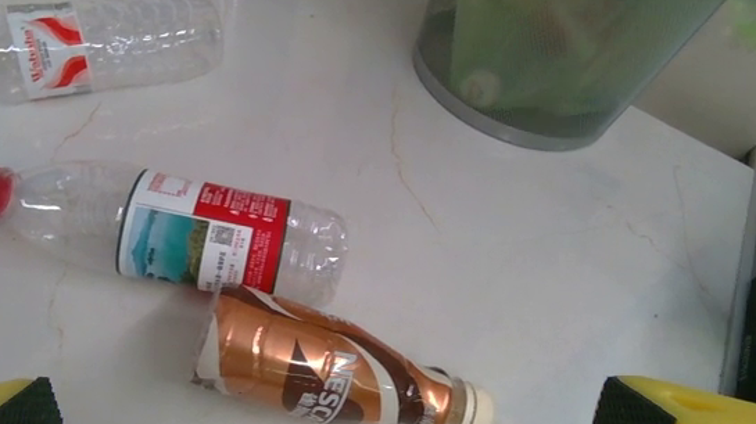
Consider two claims. First: the brown bottle @ (328, 370) is farther from the lens than the white-capped bottle @ (64, 47). Second: the white-capped bottle @ (64, 47) is farther from the lens than the brown bottle @ (328, 370). Which one is wrong, the second claim or the first claim? The first claim
Where would you grab the white-capped bottle @ (64, 47), its left or right side, to pull it in toward the middle of the image? Right
If the brown bottle @ (328, 370) slides right in the image, does the sideways gap between it and the red-capped bottle @ (176, 234) get smaller? No
Split the photo with one vertical cut so the red-capped bottle @ (176, 234) and the brown bottle @ (328, 370) land in different parts: is the red-capped bottle @ (176, 234) in the right or left part? Left
If depth keying removed only the more distant of the white-capped bottle @ (64, 47) and the brown bottle @ (328, 370), would the brown bottle @ (328, 370) stay in the picture? Yes
